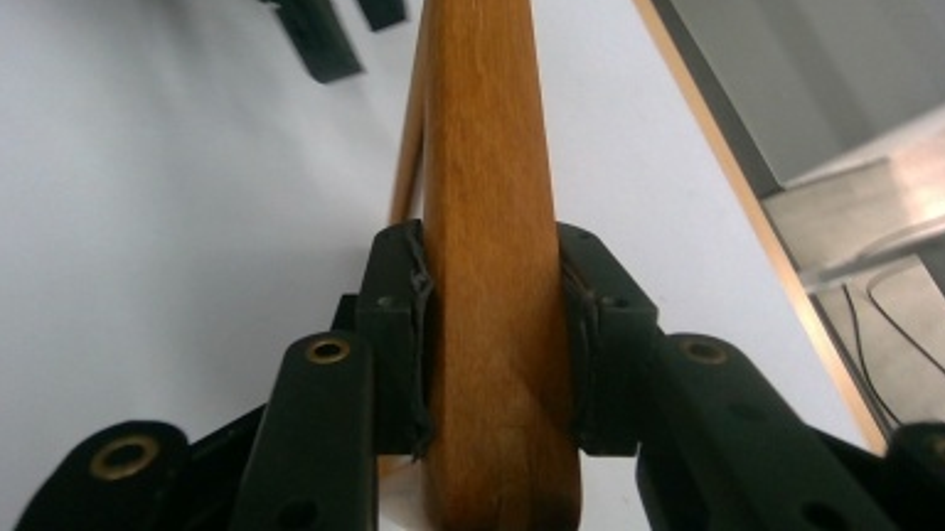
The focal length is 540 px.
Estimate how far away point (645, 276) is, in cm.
34.6
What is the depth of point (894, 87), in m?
1.34
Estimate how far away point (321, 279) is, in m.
0.25
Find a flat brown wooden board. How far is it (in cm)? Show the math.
Pixel: (488, 222)
Edge pixels: (425, 250), (557, 233)
Span in pixels = √((557 − 425)² + (250 − 233)²) = 133 px
Physical span ≈ 2.2 cm
Depth = focal length × physical span ÷ span in pixels = 540 × 2.2 ÷ 133 = 8.9 cm
